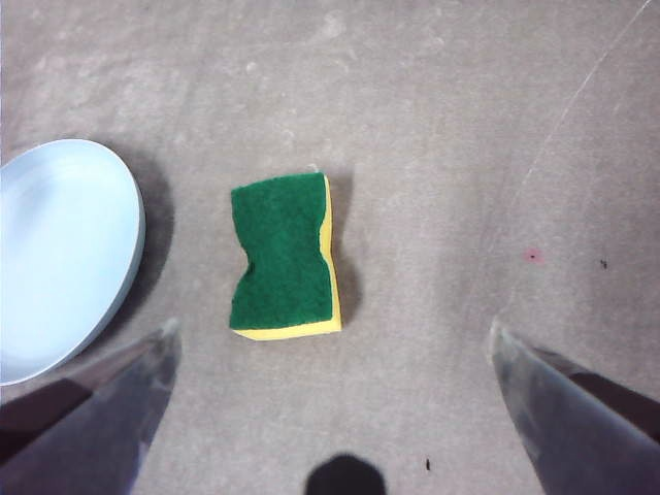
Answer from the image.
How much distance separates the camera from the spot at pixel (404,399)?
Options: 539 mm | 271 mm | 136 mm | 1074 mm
271 mm
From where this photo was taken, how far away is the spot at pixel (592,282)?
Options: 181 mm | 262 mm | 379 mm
262 mm
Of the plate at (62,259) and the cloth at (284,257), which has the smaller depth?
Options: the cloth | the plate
the cloth
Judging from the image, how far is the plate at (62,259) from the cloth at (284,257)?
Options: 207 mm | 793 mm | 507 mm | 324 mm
207 mm
